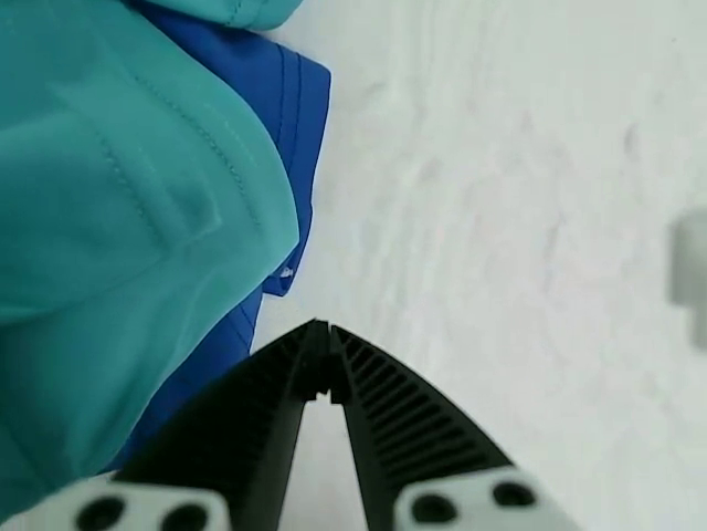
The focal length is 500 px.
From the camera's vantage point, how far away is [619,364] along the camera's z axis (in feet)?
0.651

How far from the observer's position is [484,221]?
19.2 cm

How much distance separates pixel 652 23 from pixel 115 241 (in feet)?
0.612

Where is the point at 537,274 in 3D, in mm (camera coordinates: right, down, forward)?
(71, 4, 194)

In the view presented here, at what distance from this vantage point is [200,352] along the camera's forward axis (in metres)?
0.174

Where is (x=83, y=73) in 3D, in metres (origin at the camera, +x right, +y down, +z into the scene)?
(-0.066, -0.047, 0.122)

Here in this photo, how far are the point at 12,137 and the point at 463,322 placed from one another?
158 mm

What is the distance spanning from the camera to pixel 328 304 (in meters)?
0.203

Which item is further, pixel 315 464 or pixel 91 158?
pixel 315 464

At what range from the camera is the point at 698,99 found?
0.581 ft

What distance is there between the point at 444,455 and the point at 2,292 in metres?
0.093

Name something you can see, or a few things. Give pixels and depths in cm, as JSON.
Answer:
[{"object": "blue shirt", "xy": [296, 111], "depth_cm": 16.9}, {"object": "teal shirt", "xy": [123, 188], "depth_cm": 11.2}]

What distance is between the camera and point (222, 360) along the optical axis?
0.184 metres

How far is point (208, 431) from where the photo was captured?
0.092m

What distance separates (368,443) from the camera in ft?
0.301

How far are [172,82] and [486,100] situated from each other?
0.109 m

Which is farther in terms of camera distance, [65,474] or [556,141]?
[556,141]
